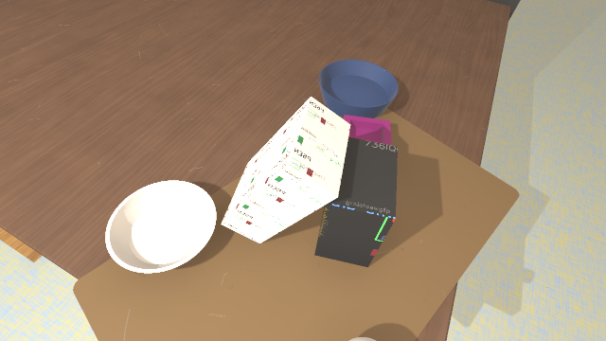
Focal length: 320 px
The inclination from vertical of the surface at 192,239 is 89 deg.
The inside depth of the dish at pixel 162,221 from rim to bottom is 1.6 cm.
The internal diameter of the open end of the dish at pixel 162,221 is 9.2 cm.
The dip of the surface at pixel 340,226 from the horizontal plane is 90 deg.
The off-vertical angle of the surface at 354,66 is 16 deg.
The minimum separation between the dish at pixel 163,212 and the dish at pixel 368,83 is 20.7 cm.
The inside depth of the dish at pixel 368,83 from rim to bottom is 2.3 cm.
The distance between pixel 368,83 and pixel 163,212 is 34.2 cm.
